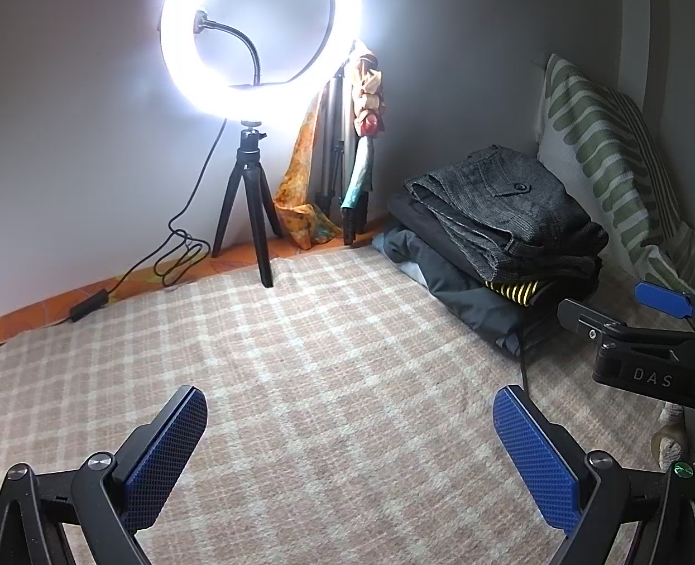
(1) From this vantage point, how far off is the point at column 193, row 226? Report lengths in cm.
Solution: 45.9 cm or so.
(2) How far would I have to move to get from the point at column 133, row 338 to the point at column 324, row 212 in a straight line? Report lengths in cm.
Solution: I get 33.6 cm.
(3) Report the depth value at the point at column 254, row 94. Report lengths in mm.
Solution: Roughly 343 mm.
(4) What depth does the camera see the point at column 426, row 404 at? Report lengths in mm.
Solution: The point at column 426, row 404 sits about 288 mm away.
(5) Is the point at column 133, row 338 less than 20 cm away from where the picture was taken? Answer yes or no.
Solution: no
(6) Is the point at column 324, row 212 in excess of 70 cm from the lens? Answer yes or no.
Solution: no
